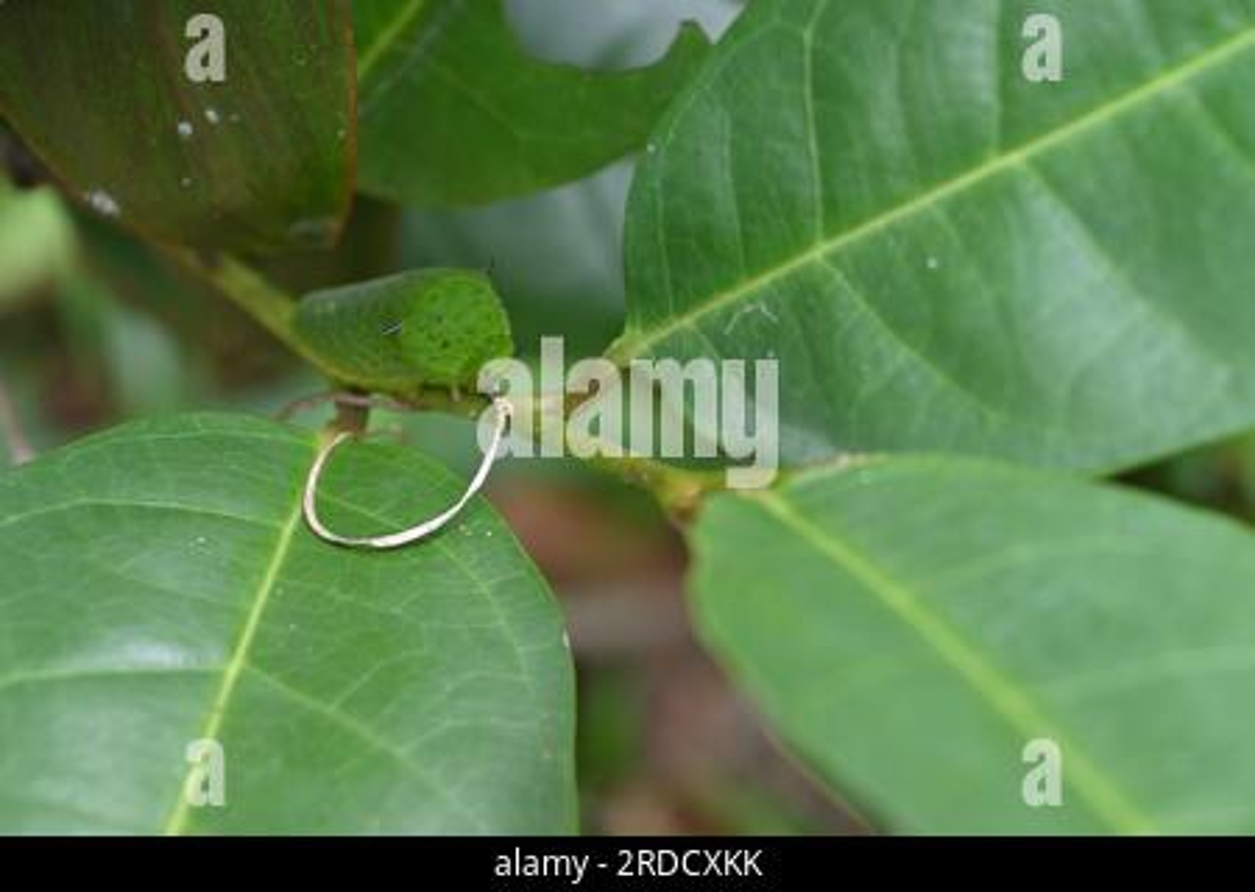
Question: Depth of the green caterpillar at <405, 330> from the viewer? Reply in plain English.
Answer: Roughly 31.3 cm.

